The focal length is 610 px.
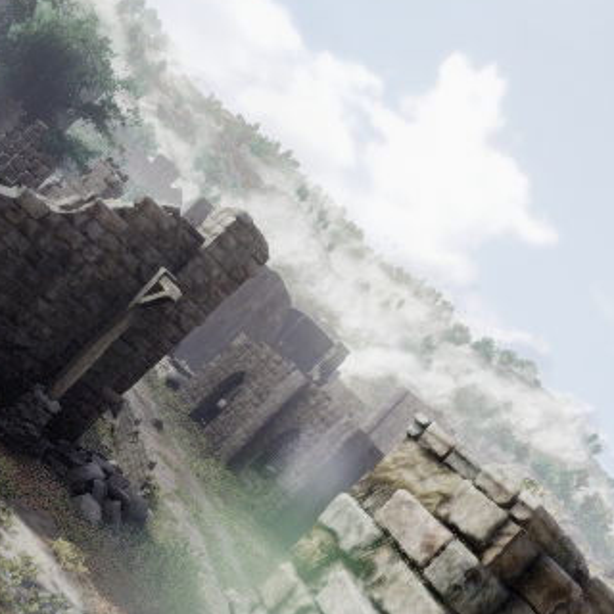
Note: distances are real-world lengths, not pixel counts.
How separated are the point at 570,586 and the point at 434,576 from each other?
1547 millimetres

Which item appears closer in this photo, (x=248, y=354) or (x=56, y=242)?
(x=56, y=242)

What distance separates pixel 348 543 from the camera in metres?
7.73

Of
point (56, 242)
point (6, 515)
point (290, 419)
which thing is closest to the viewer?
point (6, 515)

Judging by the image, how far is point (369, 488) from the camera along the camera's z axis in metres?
8.31

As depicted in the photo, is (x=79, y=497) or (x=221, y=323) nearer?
(x=79, y=497)

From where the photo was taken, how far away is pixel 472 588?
20.6 ft

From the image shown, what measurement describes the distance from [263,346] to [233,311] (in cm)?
2509

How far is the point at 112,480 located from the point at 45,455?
1.78 metres

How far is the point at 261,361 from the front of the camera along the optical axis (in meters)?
33.5

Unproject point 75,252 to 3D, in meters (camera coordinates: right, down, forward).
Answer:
(-5.02, -1.05, 14.16)

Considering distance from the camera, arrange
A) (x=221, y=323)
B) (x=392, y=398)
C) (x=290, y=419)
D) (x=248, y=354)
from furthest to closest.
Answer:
(x=221, y=323), (x=392, y=398), (x=248, y=354), (x=290, y=419)

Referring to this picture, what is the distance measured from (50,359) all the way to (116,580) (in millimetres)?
5761

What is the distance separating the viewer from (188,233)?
15.1 metres

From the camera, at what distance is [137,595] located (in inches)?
433

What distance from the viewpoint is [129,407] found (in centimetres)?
2051

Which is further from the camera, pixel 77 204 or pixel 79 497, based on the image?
pixel 77 204

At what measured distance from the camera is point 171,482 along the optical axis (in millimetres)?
19591

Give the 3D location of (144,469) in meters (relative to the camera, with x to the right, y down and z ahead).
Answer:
(-4.32, 4.45, 16.29)

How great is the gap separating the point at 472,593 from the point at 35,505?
27.5 ft

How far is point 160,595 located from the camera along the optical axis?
11630mm

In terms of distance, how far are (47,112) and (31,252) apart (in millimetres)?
31164

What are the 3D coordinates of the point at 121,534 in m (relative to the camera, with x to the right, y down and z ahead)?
(-4.07, 5.09, 13.21)
